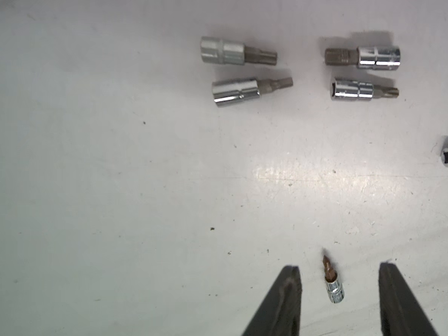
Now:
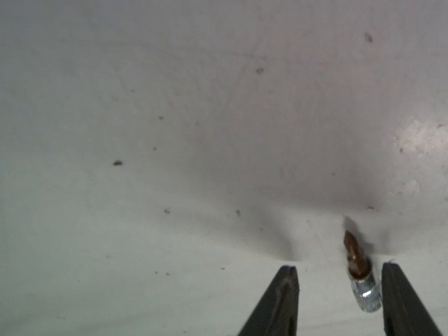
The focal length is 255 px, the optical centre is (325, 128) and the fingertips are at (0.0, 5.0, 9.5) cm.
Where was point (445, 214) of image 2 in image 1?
[372, 242]
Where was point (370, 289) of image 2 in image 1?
[337, 287]
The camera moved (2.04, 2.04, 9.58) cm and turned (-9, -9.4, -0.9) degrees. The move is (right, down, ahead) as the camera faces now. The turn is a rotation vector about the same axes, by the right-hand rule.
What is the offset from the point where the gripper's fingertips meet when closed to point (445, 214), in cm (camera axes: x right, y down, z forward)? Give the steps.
Same point in image 1: (372, 242)
Lens distortion: small
With the camera's turn undone = (372, 242) rotated by (9, 9.4, 0.9) degrees = (412, 201)
Parallax in x = 412 − 445 = -33 px
Pixels from centre = 412 − 325 = 87 px
Depth = (focal length × move right − pixels from centre × move ahead) / parallax = (255 × 2.04 − 87 × 9.58) / (-33) = (520.2 − 833.46) / (-33) = -313.26 / (-33) = 9.5 cm
Right of the camera ≈ 4.4 cm
Down from the camera ≈ 3.0 cm
Offset = (right, down, depth) − fingertips = (4.4, 3.0, 9.5) − (0.0, 5.0, 9.5) = (4.4, -2.0, 0.0) cm
Between the fingers? no
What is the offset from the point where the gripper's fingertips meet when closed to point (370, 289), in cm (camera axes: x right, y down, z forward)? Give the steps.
Same point in image 1: (337, 287)
Lens distortion: small, but non-square pixels can throw off triangulation
Estimated depth ≈ 10.5 cm
Right of the camera ≈ 1.8 cm
Down from the camera ≈ 6.2 cm
Offset = (right, down, depth) − fingertips = (1.8, 6.2, 10.5) − (0.0, 5.0, 9.5) = (1.8, 1.2, 1.0) cm
Between the fingers? maybe
